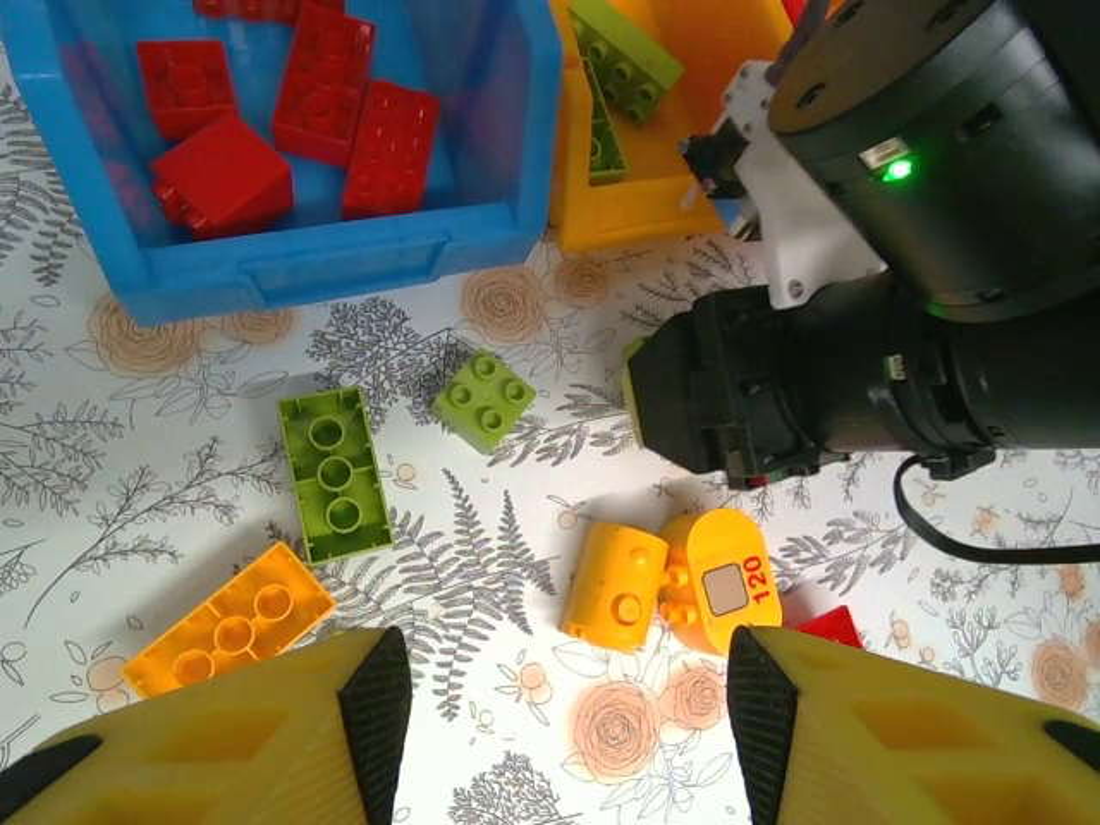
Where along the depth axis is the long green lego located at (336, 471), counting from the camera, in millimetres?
255 millimetres
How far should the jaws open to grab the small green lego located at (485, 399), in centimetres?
3.2 centimetres
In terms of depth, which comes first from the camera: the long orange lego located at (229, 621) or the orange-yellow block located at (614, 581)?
the long orange lego
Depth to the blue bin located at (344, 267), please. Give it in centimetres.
24.7 centimetres
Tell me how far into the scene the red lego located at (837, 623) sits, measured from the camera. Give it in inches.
11.8 inches
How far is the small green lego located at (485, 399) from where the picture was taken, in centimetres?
27.9 centimetres
